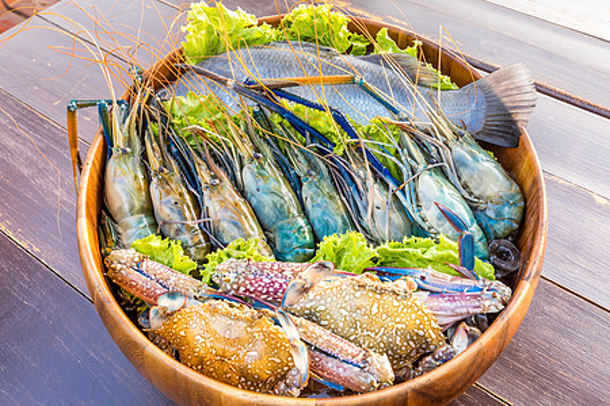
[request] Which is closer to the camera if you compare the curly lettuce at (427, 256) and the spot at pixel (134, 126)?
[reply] the curly lettuce at (427, 256)
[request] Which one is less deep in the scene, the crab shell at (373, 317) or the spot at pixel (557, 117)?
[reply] the crab shell at (373, 317)
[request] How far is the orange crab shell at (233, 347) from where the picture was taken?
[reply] 46.6 cm
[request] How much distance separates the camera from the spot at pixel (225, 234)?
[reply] 60.5 cm
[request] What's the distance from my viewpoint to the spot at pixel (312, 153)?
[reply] 65.1 cm
